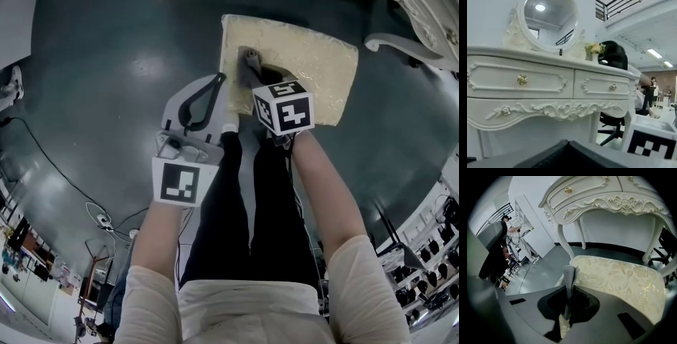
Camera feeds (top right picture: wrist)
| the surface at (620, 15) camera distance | 3.028 m |
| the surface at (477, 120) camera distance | 0.251 m |
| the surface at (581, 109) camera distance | 0.460 m |
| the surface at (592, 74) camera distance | 0.485 m |
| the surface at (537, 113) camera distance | 0.362 m |
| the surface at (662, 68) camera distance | 5.265 m |
